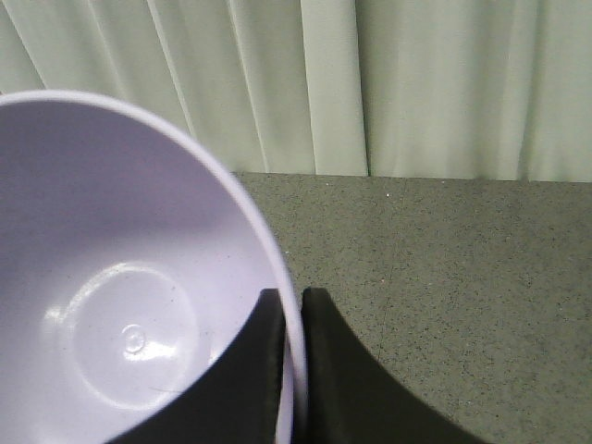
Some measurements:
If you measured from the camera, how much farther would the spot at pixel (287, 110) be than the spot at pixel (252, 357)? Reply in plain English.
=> Estimated 682 mm.
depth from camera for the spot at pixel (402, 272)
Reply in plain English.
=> Maybe 607 mm.
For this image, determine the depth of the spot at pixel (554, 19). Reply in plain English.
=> About 585 mm.
